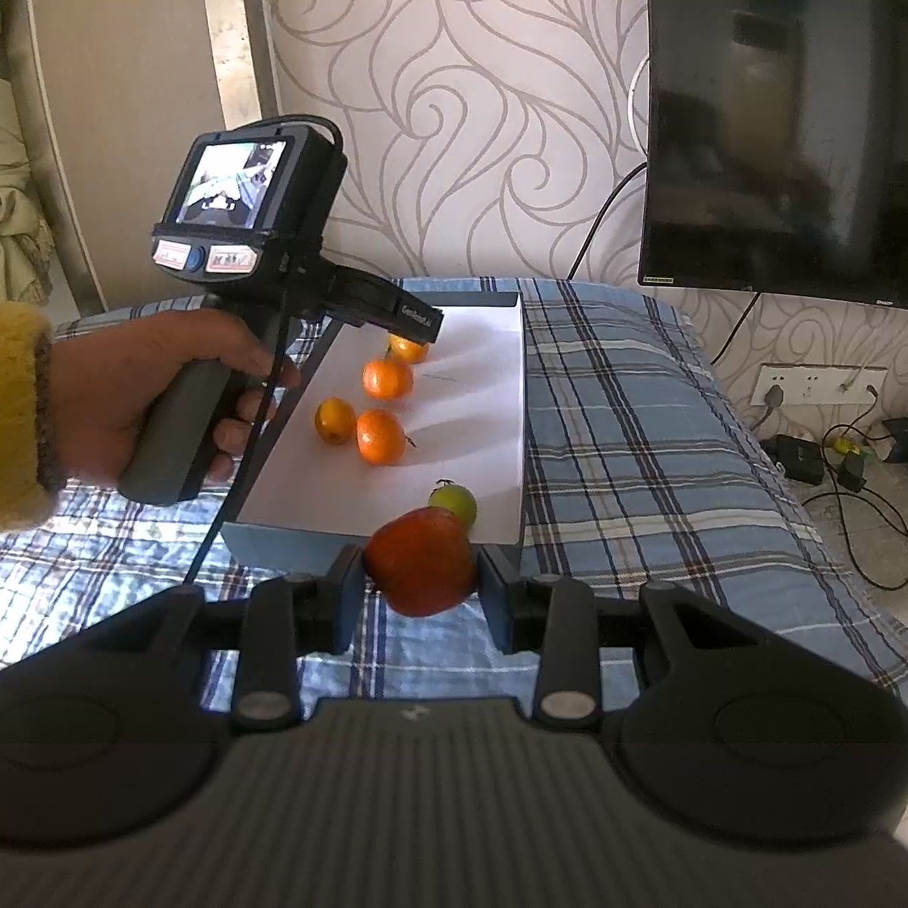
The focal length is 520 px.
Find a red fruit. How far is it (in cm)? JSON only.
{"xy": [418, 559], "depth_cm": 12.4}
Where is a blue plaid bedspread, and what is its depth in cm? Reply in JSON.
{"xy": [647, 480], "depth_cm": 33.0}
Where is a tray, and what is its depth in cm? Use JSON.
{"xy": [310, 496], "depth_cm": 34.3}
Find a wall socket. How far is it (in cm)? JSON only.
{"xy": [822, 385], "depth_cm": 74.8}
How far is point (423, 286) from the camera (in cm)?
55.0
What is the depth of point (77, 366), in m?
0.173
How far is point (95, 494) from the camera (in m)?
0.365
